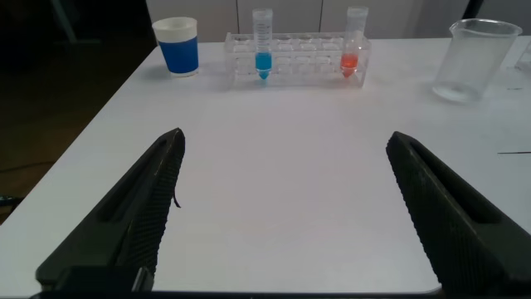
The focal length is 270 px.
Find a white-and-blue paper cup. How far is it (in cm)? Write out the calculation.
Pixel: (176, 29)
Opposite edges: (173, 18), (177, 76)
Size in pixels = sqrt((177 - 173)^2 + (76 - 18)^2) = 58 px
Actual size: about 10.6 cm
Depth = focal length * actual size / size in pixels = 270 * 10.6 / 58 = 49.3 cm
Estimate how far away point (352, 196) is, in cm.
28.6
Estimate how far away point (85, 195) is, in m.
0.294
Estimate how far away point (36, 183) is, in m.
1.377
